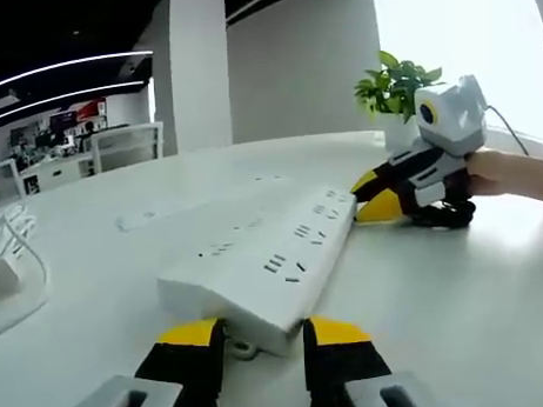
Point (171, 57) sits 216.3 cm from the camera.
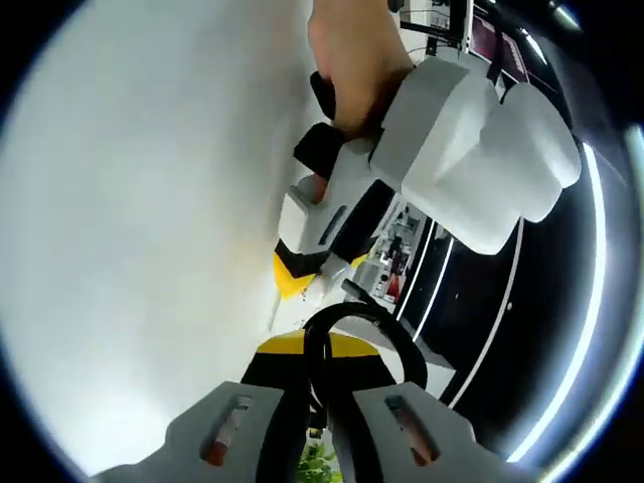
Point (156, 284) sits 7.7 cm from the camera.
